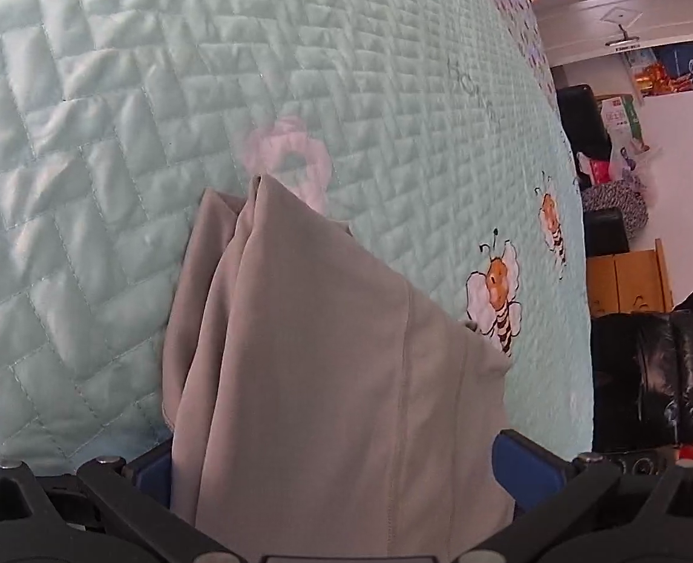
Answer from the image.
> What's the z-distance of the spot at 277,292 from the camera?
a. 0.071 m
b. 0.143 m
b
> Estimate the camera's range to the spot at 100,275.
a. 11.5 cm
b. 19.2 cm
a
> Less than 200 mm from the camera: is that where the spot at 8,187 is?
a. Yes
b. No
a
